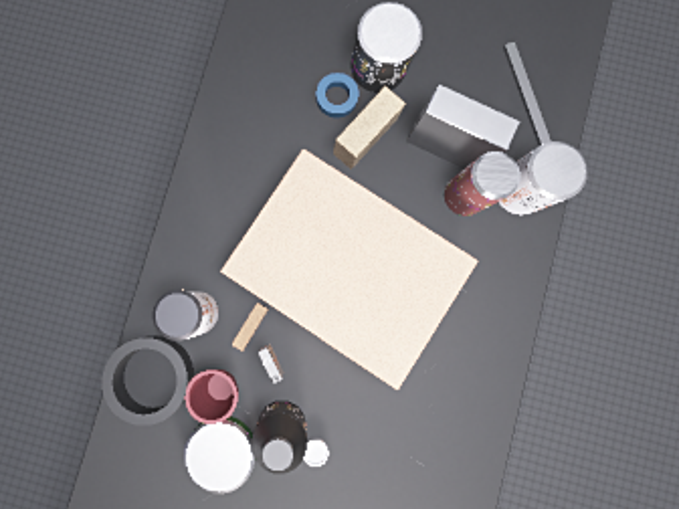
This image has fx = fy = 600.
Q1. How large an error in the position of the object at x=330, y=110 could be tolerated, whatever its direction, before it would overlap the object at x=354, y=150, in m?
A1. about 0.019 metres

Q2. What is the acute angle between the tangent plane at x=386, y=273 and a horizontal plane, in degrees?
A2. about 0 degrees

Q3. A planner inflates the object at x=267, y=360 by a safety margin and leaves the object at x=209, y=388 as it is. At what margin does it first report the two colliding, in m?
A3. about 0.038 metres

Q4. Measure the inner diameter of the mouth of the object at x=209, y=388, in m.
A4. about 0.050 metres

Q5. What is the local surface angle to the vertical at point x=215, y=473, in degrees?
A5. about 90 degrees

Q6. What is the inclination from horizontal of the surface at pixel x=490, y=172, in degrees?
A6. about 1 degree

